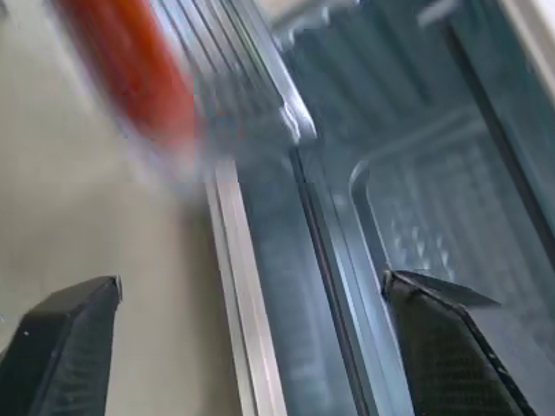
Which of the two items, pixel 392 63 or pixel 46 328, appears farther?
pixel 392 63

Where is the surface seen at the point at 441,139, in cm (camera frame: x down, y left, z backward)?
(-4.5, -11.0, -37.6)

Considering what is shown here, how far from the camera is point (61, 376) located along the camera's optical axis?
65mm

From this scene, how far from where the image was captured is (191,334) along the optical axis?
0.900 feet

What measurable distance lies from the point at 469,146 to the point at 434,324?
0.301 metres

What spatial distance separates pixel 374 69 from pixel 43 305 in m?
0.325

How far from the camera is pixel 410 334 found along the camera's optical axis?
0.301ft

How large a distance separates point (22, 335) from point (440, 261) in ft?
1.065

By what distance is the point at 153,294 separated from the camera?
26.4 centimetres

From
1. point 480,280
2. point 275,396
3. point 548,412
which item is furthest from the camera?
point 480,280

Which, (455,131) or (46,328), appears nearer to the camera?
(46,328)

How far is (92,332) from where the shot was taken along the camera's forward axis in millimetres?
81

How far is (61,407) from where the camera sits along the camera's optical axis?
6.4cm

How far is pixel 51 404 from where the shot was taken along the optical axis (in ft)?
0.202

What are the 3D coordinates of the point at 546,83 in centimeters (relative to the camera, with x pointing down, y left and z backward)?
(-4.9, -10.5, -22.3)

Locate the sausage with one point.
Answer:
(107,50)

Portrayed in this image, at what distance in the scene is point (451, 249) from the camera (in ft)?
1.179

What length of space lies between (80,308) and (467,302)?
5.7cm
